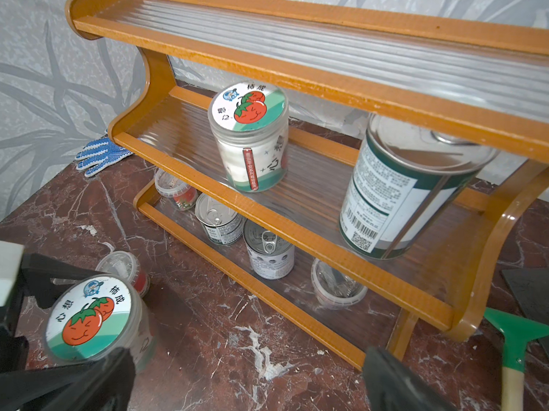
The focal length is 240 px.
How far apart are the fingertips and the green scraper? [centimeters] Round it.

roughly 38 cm

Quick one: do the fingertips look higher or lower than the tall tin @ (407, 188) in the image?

lower

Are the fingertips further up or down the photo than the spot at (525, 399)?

up

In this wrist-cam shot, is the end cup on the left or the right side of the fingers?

right

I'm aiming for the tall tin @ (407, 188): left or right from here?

right

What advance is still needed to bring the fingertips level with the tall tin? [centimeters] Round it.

roughly 9 cm

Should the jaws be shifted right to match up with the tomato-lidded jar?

no

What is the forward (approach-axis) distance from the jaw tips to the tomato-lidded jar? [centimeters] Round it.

roughly 10 cm

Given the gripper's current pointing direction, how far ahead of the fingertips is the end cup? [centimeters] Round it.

roughly 18 cm

